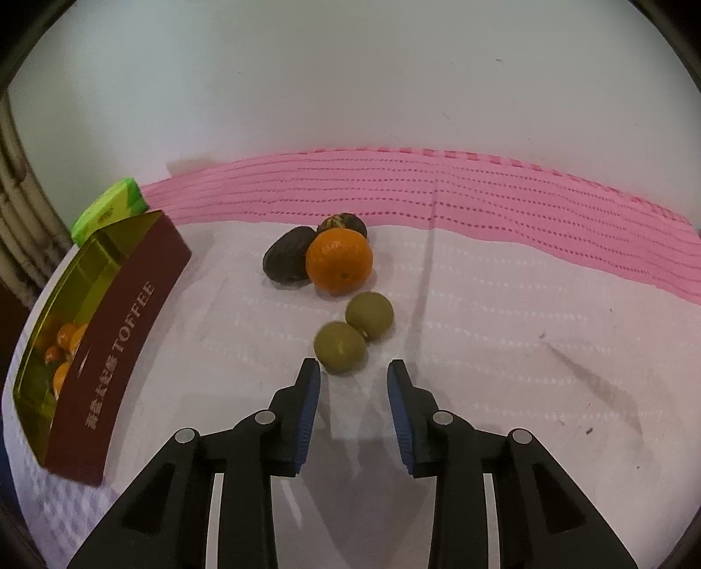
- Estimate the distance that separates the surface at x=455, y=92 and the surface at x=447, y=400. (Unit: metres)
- Around 0.289 metres.
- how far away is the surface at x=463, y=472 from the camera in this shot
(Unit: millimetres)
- I'd estimate 55 millimetres.
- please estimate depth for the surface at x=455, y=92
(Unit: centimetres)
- Roughly 21.2 centimetres.
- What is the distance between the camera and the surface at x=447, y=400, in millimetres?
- Estimated at 116 millimetres.
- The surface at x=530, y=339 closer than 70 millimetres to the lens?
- No.
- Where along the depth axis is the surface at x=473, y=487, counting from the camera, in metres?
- Somewhere near 0.050 metres.
